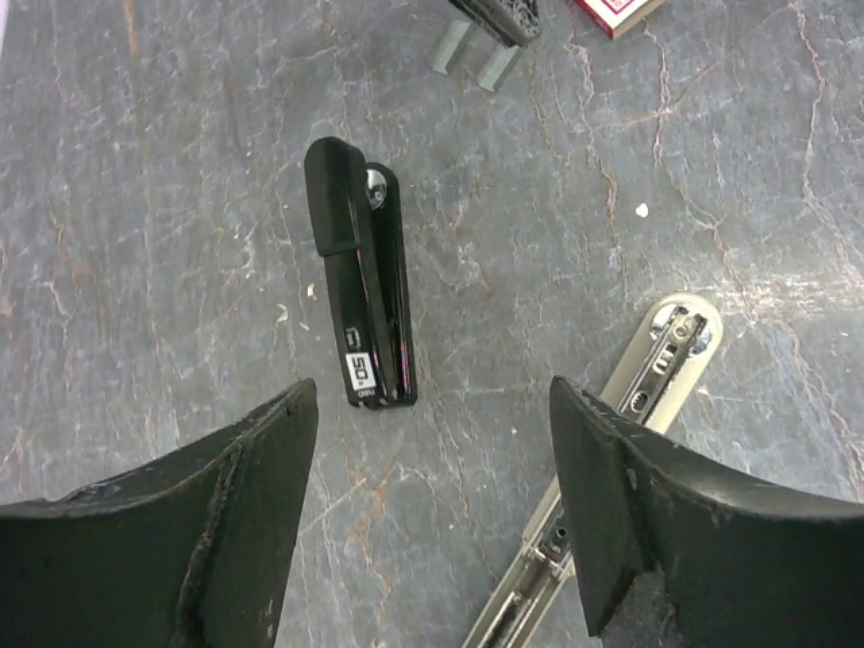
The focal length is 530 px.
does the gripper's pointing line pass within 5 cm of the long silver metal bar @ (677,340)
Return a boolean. false
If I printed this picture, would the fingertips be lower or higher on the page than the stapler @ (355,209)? lower
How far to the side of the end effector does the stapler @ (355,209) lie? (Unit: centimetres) 4 cm to the left
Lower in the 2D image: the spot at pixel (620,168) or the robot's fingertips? the robot's fingertips
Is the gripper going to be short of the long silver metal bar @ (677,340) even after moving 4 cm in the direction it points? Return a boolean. true
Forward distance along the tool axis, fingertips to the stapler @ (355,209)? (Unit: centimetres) 14 cm
